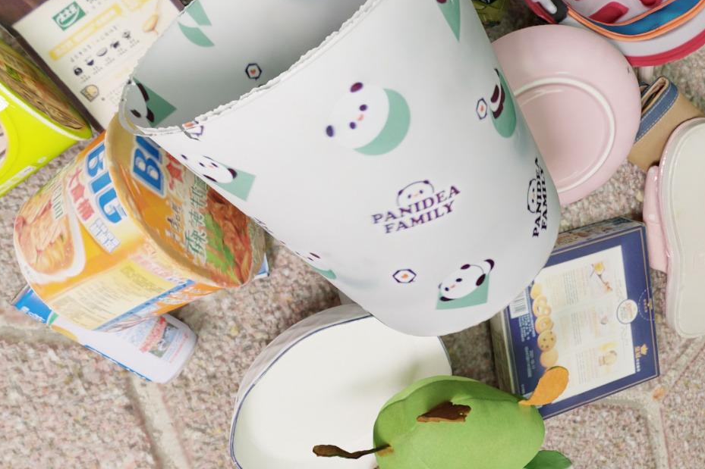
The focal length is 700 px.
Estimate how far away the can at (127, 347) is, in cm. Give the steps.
Edge pixels: (26, 285), (183, 368)
Real size ≈ 14.3 cm
Size in pixels = sqrt((183 - 26)^2 + (368 - 285)^2) = 178 px
Distance from the camera = focal length * real size / size in pixels = 700 * 14.3 / 178 = 56.2 cm
